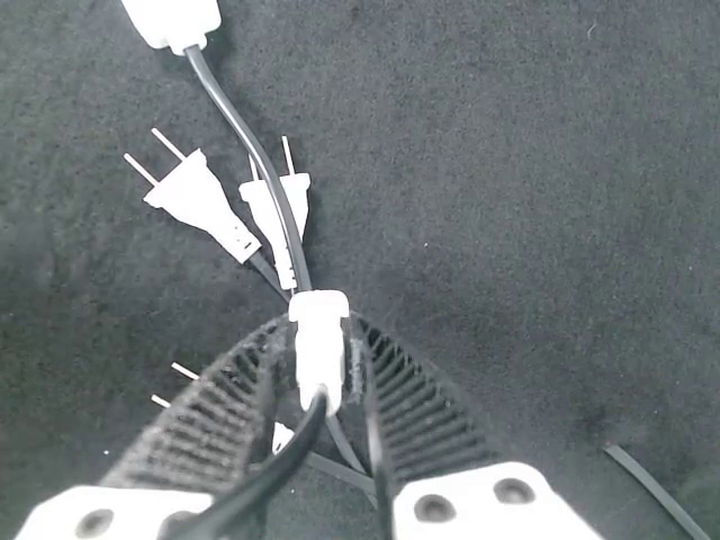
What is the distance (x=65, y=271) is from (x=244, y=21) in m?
0.107

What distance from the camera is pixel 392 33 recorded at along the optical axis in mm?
190

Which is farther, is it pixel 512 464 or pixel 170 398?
pixel 170 398

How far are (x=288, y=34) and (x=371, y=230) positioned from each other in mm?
77

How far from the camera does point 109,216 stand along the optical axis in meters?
0.177

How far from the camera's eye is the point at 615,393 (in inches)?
7.66

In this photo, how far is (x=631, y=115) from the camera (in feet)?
0.655

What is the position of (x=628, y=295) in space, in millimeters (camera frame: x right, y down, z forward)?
(105, 12, 197)

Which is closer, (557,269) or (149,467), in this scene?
(149,467)

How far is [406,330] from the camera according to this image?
187 mm

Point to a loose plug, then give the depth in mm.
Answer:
[192, 195], 171 mm

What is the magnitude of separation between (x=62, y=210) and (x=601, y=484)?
218mm

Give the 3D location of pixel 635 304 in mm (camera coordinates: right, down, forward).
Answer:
(108, 16, 197)

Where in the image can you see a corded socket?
(172, 17)

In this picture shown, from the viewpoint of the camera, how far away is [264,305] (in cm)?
18.1

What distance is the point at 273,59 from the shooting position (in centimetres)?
18.5

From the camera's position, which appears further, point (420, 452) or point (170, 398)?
point (170, 398)

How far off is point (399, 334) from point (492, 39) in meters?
0.116

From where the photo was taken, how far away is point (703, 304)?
0.200 meters
